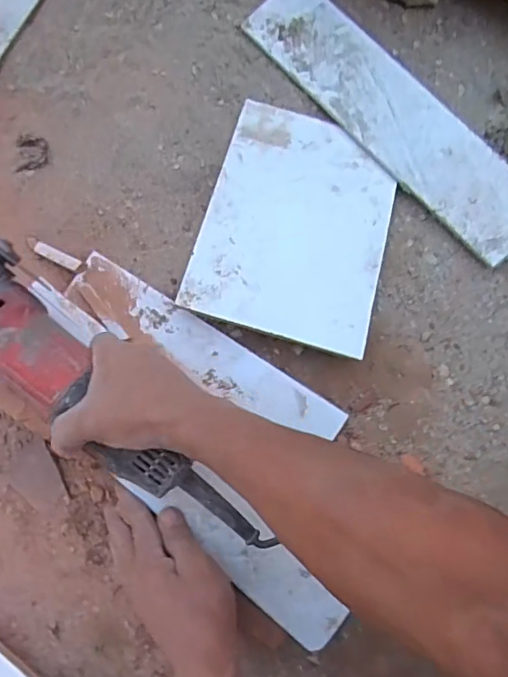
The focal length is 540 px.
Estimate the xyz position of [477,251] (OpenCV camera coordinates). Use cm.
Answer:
(22.4, -8.7, 54.1)

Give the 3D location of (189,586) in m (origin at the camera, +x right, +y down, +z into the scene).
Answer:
(-0.047, 0.179, 0.390)

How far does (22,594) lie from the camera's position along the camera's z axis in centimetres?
49.2

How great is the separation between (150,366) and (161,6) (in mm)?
469

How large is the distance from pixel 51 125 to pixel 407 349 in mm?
452

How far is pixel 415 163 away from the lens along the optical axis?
0.559 m

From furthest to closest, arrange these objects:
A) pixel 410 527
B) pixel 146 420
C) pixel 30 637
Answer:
pixel 30 637, pixel 146 420, pixel 410 527

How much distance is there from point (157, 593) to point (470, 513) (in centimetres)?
24.0

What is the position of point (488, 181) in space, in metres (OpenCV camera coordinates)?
(0.239, -0.160, 0.550)

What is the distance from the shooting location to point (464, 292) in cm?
55.1

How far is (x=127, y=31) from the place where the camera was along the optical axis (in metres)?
0.615

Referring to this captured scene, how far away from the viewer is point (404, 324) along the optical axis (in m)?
0.549

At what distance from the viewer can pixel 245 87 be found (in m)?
0.592

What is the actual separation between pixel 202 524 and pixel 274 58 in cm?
48.7

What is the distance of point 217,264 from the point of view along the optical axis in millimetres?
519

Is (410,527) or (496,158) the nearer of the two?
(410,527)

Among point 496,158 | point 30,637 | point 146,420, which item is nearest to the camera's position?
point 146,420

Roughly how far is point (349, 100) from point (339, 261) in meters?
0.184

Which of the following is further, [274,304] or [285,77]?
[285,77]

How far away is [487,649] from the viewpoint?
0.238m

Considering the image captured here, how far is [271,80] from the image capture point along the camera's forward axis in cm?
59.3

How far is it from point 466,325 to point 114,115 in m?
0.436

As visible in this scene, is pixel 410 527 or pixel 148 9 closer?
pixel 410 527
